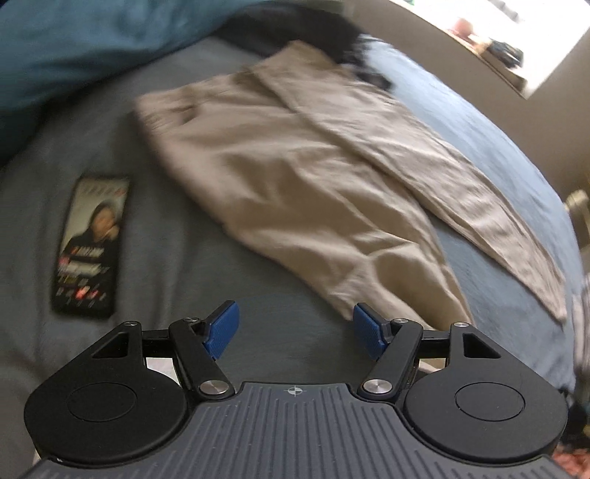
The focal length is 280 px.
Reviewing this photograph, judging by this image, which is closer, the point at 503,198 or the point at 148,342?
the point at 148,342

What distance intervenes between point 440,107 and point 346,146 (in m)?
0.449

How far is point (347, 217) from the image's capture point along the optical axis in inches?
13.02

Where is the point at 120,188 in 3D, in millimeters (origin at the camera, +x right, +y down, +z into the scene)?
(-203, -70, 274)

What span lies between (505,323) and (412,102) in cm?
51.5

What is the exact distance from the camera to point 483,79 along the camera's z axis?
1084mm

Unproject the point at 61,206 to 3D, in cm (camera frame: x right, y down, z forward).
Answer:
(-27.9, -4.9, 24.1)

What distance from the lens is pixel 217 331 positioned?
0.340 feet

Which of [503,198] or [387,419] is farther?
[503,198]

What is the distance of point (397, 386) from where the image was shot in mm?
64

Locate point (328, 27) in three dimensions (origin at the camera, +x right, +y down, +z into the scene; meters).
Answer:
(0.074, -0.488, 0.472)

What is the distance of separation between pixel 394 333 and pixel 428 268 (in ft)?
0.865

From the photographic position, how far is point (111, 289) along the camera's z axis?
0.756 ft

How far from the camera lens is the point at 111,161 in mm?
286

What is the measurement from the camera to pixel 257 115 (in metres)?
0.372

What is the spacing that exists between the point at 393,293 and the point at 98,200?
1.187ft

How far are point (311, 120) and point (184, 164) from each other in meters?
0.209

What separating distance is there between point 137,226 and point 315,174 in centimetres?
22.4

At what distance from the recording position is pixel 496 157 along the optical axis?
612 mm

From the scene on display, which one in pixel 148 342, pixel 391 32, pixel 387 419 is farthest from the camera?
pixel 391 32

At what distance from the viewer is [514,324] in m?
0.367

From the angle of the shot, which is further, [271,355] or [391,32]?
[391,32]

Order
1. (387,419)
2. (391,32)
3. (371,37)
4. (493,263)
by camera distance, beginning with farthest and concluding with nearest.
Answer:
(391,32)
(371,37)
(493,263)
(387,419)
